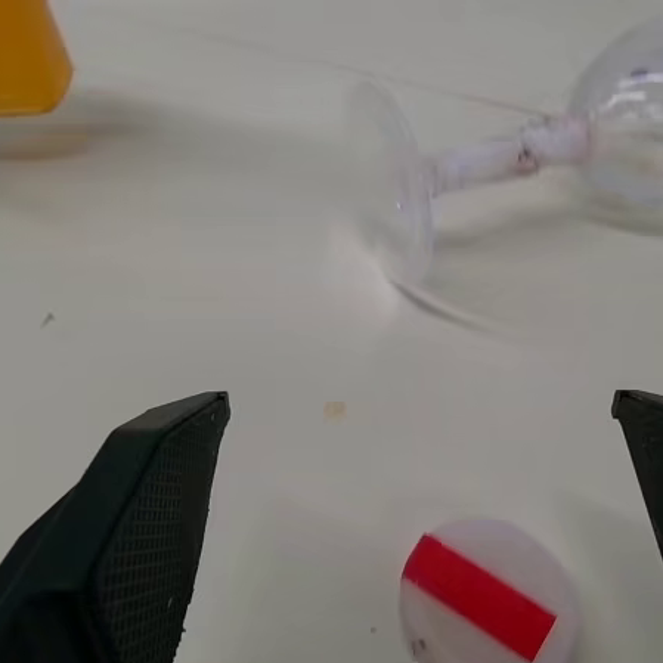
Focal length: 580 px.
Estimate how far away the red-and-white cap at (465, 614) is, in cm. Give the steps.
Real size ≈ 3.9 cm
Edges: (402, 614), (579, 614)
Size in pixels = 579 − 402 = 177 px
Distance from the camera = focal length × real size ÷ size in pixels = 580 × 3.9 ÷ 177 = 12.8 cm
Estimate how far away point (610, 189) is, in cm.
23.1
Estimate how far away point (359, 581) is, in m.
0.13
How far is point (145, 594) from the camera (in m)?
0.07
